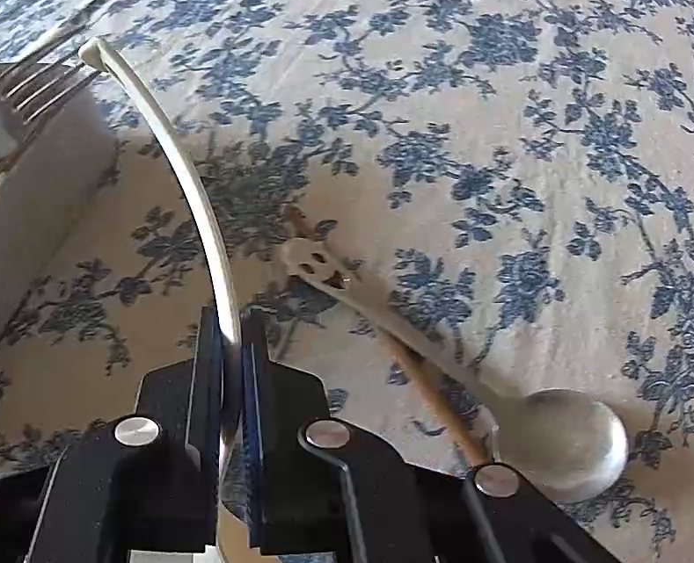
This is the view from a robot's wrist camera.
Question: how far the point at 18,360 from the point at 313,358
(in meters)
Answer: Roughly 0.134 meters

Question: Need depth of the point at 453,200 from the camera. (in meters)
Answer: Roughly 0.248 meters

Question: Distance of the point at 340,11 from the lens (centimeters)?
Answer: Roughly 34.5 centimeters

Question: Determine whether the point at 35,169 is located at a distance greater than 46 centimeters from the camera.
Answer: No

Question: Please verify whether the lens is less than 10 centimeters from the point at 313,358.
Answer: No

